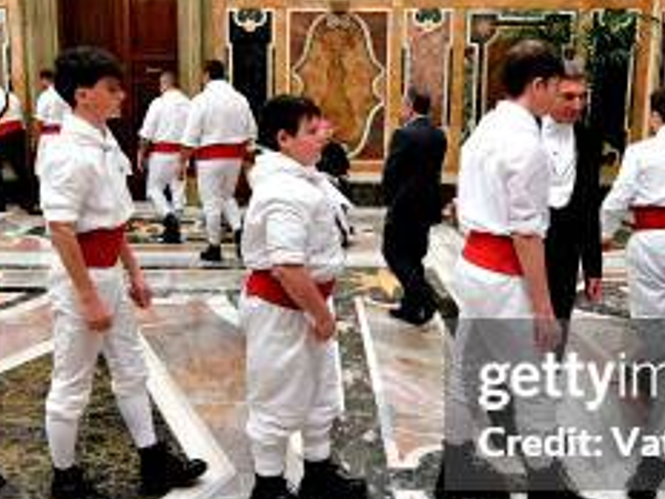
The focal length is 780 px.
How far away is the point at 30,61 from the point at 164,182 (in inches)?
116

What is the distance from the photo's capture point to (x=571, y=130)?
3983 mm

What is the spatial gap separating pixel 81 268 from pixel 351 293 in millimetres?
3205

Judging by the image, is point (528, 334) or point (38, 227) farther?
point (38, 227)

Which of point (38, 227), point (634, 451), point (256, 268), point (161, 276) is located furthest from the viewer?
point (38, 227)

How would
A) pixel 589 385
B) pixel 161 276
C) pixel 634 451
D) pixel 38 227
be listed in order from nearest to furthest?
1. pixel 634 451
2. pixel 589 385
3. pixel 161 276
4. pixel 38 227

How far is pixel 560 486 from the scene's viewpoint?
10.1ft

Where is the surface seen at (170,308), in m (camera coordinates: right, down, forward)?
(-1.12, 0.39, 5.32)

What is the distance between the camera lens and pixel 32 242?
7122 millimetres

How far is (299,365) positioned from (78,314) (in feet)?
2.72

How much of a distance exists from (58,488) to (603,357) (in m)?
3.07

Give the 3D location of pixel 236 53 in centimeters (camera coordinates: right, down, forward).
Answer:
(-113, -229, 889)

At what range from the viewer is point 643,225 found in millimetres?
3792

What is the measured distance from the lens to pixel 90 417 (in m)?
3.78

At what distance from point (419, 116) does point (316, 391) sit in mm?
2600

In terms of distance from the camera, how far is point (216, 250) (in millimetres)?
6442

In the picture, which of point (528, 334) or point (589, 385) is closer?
point (528, 334)

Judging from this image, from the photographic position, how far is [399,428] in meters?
3.76

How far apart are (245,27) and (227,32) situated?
8.2 inches

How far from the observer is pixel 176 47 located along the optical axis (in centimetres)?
902

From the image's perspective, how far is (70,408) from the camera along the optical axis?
290 cm

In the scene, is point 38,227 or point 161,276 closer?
point 161,276

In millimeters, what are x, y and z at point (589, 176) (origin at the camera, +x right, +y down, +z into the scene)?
(1315, -387, 4112)
